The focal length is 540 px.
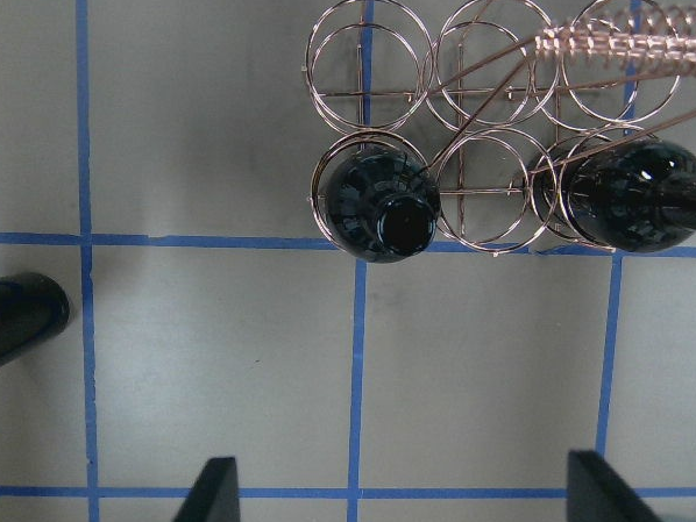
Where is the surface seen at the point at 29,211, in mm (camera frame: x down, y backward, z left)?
(-44, -478, 279)

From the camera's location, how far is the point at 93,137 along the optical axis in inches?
18.55

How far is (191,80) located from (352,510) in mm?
421

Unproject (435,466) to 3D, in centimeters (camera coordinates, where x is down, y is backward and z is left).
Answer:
(19.7, -51.0, -8.4)

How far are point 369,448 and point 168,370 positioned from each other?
0.200m

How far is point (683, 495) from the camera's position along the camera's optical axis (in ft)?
1.700

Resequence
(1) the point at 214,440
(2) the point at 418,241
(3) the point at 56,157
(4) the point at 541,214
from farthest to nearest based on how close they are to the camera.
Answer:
(1) the point at 214,440 > (3) the point at 56,157 > (4) the point at 541,214 > (2) the point at 418,241

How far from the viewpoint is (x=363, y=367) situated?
0.498m

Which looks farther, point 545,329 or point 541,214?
point 545,329

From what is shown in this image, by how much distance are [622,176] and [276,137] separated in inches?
11.02

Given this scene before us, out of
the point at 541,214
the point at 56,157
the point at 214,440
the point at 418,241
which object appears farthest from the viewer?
the point at 214,440

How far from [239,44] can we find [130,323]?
0.867 feet

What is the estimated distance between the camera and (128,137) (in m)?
0.471

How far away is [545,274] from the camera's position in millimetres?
490

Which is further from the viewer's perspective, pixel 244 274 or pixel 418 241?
pixel 244 274

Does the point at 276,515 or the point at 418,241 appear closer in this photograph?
the point at 418,241

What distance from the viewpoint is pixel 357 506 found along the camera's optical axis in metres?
0.514

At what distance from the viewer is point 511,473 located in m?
0.512

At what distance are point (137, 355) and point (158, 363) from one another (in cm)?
2.0

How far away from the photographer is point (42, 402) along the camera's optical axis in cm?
49.8

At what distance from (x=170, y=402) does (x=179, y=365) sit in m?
0.037

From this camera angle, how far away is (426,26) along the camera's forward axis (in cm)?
46.5

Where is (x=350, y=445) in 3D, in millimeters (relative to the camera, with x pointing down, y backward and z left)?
(175, -507, -3)
